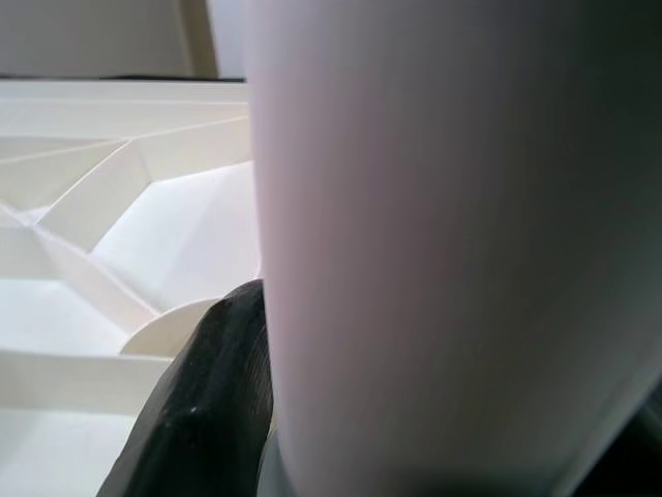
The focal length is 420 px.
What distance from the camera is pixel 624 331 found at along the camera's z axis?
2.51 inches

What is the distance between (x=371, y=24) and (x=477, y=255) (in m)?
0.031

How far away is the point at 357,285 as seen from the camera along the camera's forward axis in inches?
2.41

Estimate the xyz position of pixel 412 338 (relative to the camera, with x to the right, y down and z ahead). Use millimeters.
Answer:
(12, 14, 60)

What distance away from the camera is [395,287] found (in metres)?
0.058

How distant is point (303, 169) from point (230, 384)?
3.4 cm

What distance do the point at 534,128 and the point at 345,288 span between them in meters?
0.032

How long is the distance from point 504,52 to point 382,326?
38 millimetres

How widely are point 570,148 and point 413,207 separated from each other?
0.019 m

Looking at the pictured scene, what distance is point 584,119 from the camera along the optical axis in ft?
0.155

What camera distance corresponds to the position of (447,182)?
51mm

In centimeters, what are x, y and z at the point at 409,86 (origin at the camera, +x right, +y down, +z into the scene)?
(0.9, -1.8, 4.9)

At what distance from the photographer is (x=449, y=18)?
4.5 cm

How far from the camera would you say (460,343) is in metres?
0.059

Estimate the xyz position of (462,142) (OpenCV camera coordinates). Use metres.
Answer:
(0.015, -0.012, 0.049)

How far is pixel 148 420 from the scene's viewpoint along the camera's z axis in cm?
6.0

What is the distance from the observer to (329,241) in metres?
0.061

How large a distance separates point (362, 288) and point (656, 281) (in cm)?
4.3
